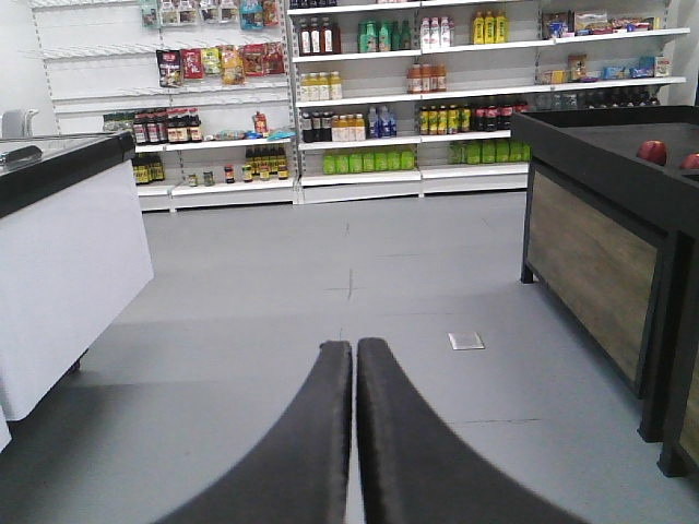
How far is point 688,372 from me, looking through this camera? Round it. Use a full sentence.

In this image, the depth of point 688,372 is roughly 124cm.

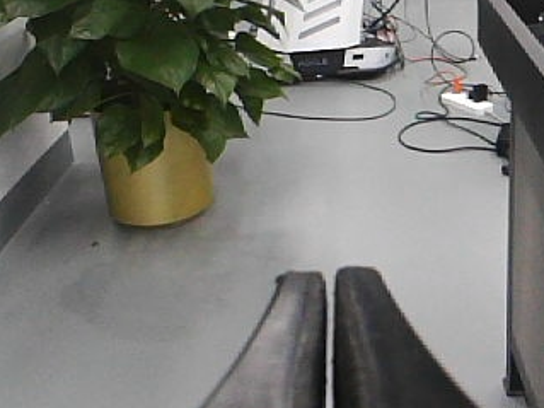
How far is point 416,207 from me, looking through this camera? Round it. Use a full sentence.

In this image, the depth of point 416,207 is roughly 233cm.

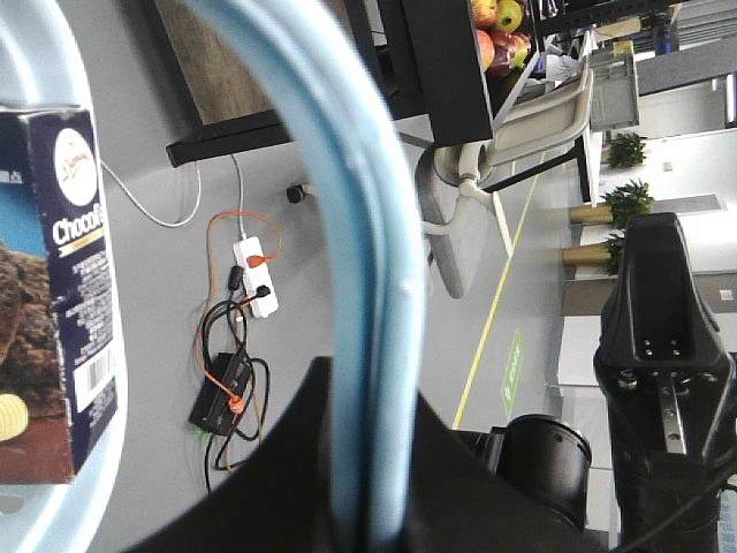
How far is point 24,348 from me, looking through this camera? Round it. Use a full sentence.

In this image, the depth of point 24,348 is roughly 18cm.

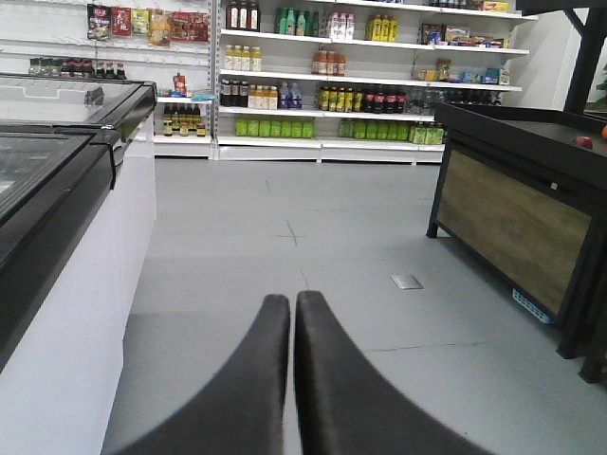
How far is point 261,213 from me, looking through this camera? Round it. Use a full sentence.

In this image, the depth of point 261,213 is roughly 284cm.

